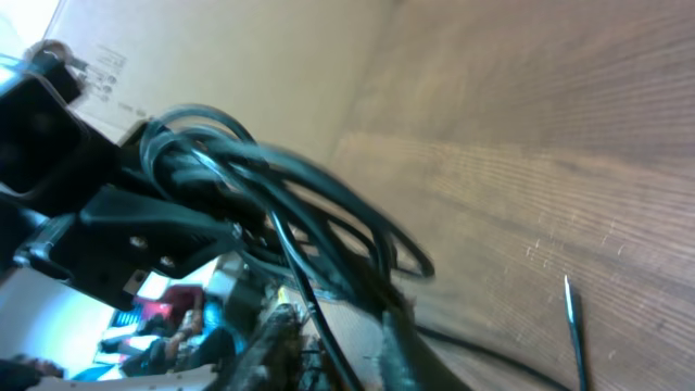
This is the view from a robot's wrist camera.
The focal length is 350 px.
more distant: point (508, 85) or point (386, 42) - Point (386, 42).
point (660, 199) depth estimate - 23.3 cm.
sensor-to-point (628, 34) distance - 30.0 cm.
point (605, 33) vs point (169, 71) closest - Point (605, 33).
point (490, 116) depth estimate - 42.3 cm.
